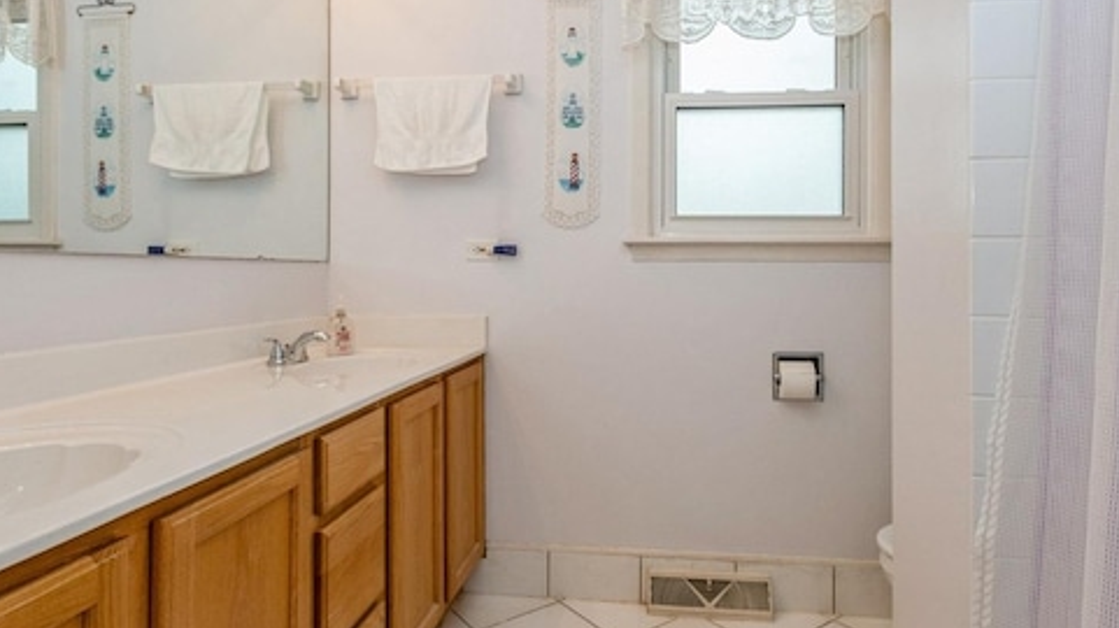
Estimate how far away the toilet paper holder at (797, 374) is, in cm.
183.4
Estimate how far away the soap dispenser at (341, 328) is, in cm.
190.1
